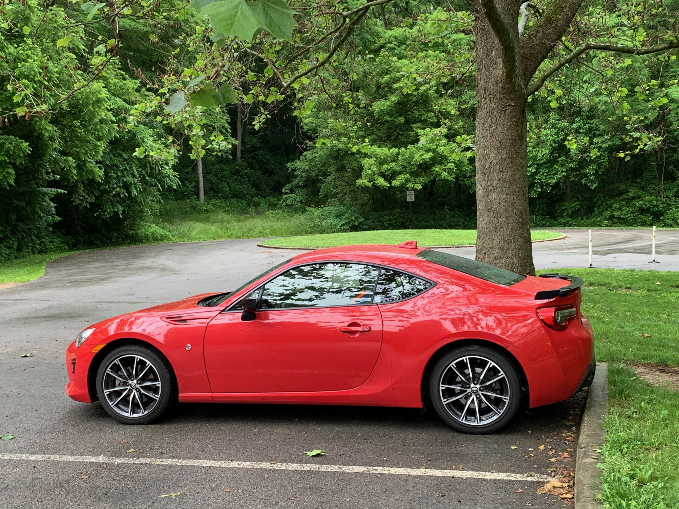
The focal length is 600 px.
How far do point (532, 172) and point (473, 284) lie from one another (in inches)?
1549

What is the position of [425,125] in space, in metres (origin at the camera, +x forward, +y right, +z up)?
(39.06, 5.62, 8.45)

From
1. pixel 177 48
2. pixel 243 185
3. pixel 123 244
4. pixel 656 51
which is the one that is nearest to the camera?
pixel 656 51

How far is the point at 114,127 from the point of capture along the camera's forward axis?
24641mm

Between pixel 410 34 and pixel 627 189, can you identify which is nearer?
pixel 410 34

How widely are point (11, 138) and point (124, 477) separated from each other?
1824 cm

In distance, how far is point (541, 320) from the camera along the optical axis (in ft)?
14.3

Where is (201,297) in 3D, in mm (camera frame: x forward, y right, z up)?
(5723, -1323, -409)

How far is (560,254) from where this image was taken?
19406 mm

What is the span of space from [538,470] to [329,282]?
208 centimetres

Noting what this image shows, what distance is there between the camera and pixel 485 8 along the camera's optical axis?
20.2ft

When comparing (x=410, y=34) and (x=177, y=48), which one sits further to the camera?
(x=410, y=34)

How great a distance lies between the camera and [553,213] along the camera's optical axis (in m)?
43.3

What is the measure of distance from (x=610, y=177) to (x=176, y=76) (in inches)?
1544

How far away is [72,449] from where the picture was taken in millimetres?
4492

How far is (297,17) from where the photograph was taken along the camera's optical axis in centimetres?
930

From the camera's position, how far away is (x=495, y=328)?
4375 millimetres

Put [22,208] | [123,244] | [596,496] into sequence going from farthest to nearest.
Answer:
[123,244], [22,208], [596,496]

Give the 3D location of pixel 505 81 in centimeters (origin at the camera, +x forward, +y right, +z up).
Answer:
(768, 214, 223)

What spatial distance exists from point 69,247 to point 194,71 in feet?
88.7

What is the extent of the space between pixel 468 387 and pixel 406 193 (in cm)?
3584

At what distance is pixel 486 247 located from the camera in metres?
8.09

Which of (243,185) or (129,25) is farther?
(243,185)
